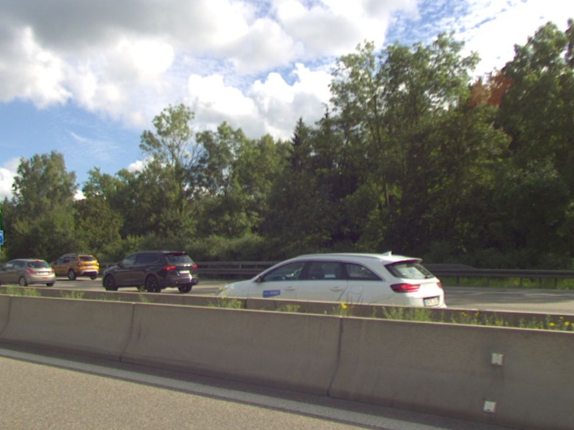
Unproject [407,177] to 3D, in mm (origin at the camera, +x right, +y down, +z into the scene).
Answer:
(7598, -2325, 40058)

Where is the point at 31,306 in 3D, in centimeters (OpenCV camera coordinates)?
(-443, 154, 1031)

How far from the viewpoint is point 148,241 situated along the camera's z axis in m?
48.3

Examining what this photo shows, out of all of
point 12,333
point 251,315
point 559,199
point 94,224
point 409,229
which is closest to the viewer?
point 251,315

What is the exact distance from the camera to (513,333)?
5568mm

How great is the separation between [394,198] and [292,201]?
6440 mm

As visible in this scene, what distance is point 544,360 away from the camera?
5.34 m

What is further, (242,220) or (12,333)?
(242,220)

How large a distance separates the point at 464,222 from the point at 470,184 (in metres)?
3.33

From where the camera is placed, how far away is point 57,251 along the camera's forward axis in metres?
57.1

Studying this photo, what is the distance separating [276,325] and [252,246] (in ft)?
123

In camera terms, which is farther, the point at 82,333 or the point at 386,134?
the point at 386,134

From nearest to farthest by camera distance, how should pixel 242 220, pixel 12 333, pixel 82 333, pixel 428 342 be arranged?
pixel 428 342, pixel 82 333, pixel 12 333, pixel 242 220

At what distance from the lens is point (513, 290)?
910 centimetres

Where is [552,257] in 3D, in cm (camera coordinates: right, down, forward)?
(1251, 203, 3019)

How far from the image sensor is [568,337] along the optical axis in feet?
17.4

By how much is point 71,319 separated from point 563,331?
23.2 feet

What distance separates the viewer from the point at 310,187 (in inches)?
1562

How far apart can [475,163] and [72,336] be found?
34.7 m

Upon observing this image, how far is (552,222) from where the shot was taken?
3025 cm

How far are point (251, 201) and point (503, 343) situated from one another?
4393 cm

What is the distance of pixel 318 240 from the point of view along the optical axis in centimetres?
3939

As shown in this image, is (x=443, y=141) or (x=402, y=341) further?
(x=443, y=141)
